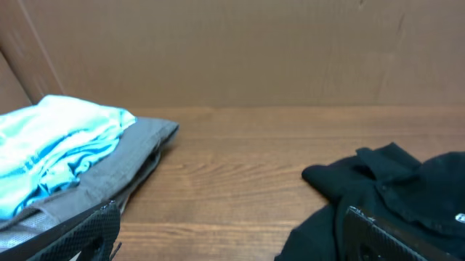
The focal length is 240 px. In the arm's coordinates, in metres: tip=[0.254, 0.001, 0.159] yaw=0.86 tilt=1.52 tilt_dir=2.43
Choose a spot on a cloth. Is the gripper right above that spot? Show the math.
Cloth: at (410, 191)
Where the gripper would land: below the picture
Error right in the picture ≈ 0.243 m
Error up in the picture ≈ 0.175 m
Picture right, in the arm's axes = (cos(yaw), sin(yaw)) = (cos(0.86), sin(0.86)) = (0.652, 0.758)
Picture up, in the arm's axes = (-sin(yaw), cos(yaw)) = (-0.758, 0.652)
Move = error right * picture right + error up * picture up = 0.243 * (0.652, 0.758) + 0.175 * (-0.758, 0.652) = (0.026, 0.298) m
Target = tip + move = (0.254, 0.001) + (0.026, 0.298) = (0.280, 0.299) m
Length of the move = sqrt(0.026^2 + 0.298^2) = 0.299 m
Lined up (within 0.02 m)? 0.299 >= 0.02, so no
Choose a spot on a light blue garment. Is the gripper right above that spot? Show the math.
Light blue garment: at (60, 133)
Where the gripper would land: below the picture
Error right in the picture ≈ -0.230 m
Error up in the picture ≈ 0.201 m
Picture right, in the arm's axes = (cos(yaw), sin(yaw)) = (cos(0.86), sin(0.86)) = (0.652, 0.758)
Picture up, in the arm's axes = (-sin(yaw), cos(yaw)) = (-0.758, 0.652)
Move = error right * picture right + error up * picture up = -0.230 * (0.652, 0.758) + 0.201 * (-0.758, 0.652) = (-0.302, -0.043) m
Target = tip + move = (0.254, 0.001) + (-0.302, -0.043) = (-0.048, -0.042) m
Length of the move = sqrt((-0.302)^2 + (-0.043)^2) = 0.305 m
Lined up (within 0.02 m)? 0.305 >= 0.02, so no
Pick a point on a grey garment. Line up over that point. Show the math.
Grey garment: at (117, 175)
Where the gripper would land: below the picture
Error right in the picture ≈ -0.145 m
Error up in the picture ≈ 0.163 m
Picture right, in the arm's axes = (cos(yaw), sin(yaw)) = (cos(0.86), sin(0.86)) = (0.652, 0.758)
Picture up, in the arm's axes = (-sin(yaw), cos(yaw)) = (-0.758, 0.652)
Move = error right * picture right + error up * picture up = -0.145 * (0.652, 0.758) + 0.163 * (-0.758, 0.652) = (-0.218, -0.004) m
Target = tip + move = (0.254, 0.001) + (-0.218, -0.004) = (0.036, -0.003) m
Length of the move = sqrt((-0.218)^2 + (-0.004)^2) = 0.218 m
Lined up before the move (within 0.02 m)? 0.218 >= 0.02, so no
